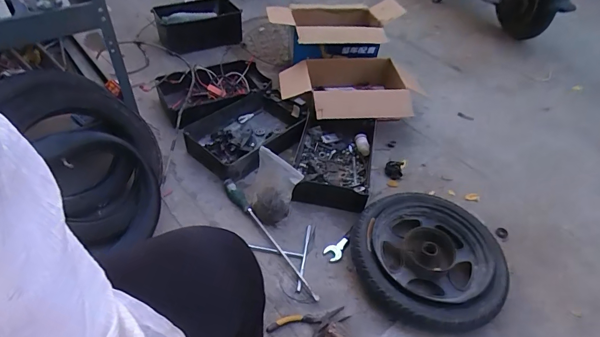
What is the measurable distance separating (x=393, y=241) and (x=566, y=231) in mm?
515

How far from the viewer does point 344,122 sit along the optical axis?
1.211 metres

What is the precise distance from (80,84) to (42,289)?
89.7 centimetres

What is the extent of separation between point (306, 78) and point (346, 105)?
18.1 cm

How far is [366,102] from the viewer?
46.61 inches

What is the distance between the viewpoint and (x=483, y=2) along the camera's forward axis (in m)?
2.117

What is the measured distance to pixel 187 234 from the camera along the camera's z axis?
0.401m

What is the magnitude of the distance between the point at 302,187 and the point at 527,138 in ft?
2.621

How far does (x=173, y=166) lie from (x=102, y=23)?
41.2cm

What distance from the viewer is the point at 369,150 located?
46.94 inches

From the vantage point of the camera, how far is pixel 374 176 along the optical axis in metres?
1.164

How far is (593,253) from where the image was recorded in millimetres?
999

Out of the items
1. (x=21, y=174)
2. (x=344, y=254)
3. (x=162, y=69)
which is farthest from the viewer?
(x=162, y=69)

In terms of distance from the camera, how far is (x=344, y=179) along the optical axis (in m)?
1.095

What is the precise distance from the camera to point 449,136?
4.281 ft

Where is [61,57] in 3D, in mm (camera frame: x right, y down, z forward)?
(-847, -394, 1374)

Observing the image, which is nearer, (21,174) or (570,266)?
(21,174)

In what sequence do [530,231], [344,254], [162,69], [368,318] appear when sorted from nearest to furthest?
[368,318] → [344,254] → [530,231] → [162,69]

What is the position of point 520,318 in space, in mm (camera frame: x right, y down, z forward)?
(489, 333, 848)

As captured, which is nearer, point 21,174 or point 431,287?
point 21,174

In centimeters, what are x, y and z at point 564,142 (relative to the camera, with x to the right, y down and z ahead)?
(88.6, -8.6, 128.6)

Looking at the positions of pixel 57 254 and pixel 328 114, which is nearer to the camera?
pixel 57 254

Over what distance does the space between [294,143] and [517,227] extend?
26.97 inches
